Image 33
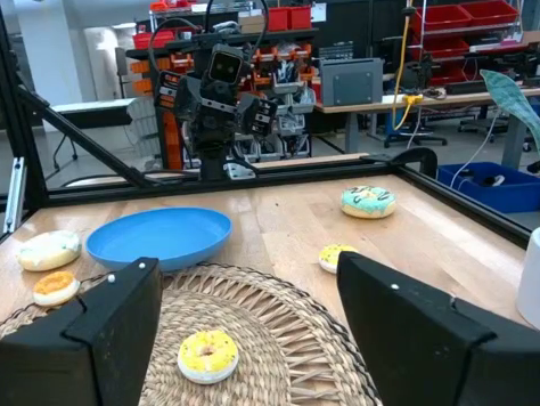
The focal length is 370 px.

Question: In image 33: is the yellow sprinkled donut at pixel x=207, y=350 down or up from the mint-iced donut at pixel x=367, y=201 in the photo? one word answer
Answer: down

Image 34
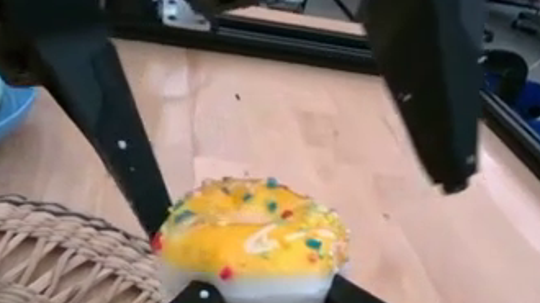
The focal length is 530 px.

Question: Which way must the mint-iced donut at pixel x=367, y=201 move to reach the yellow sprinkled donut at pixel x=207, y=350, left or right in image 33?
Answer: left

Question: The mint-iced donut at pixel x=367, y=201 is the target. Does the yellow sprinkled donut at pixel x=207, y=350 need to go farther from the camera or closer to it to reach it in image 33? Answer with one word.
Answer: farther

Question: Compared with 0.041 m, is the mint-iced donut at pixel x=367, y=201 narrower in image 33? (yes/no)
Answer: no

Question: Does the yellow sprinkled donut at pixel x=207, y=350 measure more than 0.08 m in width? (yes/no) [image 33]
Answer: no

